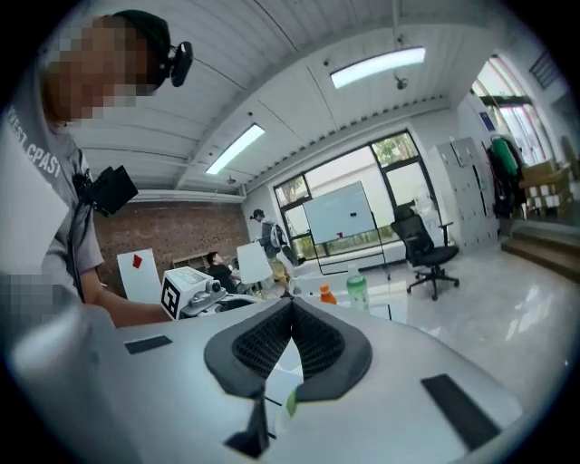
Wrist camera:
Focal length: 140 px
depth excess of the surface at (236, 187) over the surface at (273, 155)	3.1 ft
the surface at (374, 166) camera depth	8.2 ft
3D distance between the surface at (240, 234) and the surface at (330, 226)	8.1 ft
